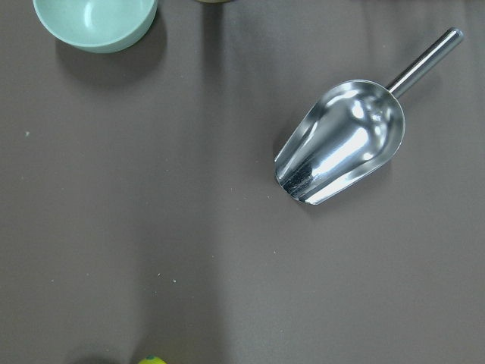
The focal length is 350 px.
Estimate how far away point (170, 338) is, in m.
0.392
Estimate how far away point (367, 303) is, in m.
0.388
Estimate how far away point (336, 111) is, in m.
0.380
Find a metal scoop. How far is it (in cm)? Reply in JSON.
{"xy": [351, 133], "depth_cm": 38.1}
